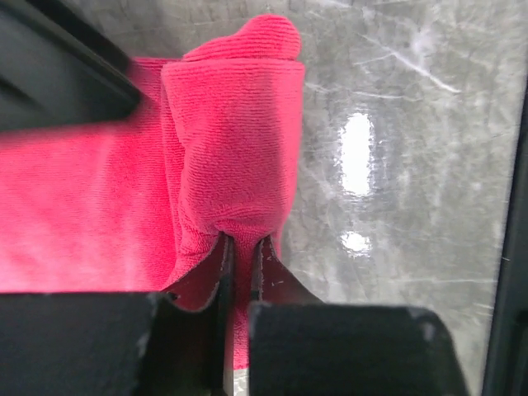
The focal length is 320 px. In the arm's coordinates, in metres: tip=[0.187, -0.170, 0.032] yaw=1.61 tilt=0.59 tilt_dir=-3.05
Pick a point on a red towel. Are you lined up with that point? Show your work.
Red towel: at (112, 206)
Going straight down, the gripper lands at: (253, 219)
Error right in the picture ~ -0.076 m
Error up in the picture ~ 0.008 m
Picture right, in the arm's axes = (cos(yaw), sin(yaw)) = (cos(1.61), sin(1.61)) = (-0.039, 0.999)
Picture up, in the arm's axes = (-sin(yaw), cos(yaw)) = (-0.999, -0.039)
Move = error right * picture right + error up * picture up = -0.076 * (-0.039, 0.999) + 0.008 * (-0.999, -0.039) = (-0.005, -0.076) m
Target = tip + move = (0.187, -0.170) + (-0.005, -0.076) = (0.182, -0.246) m
Distance to move = sqrt((-0.005)**2 + (-0.076)**2) = 0.076 m
Lined up (within 0.02 m)? 0.076 >= 0.02, so no
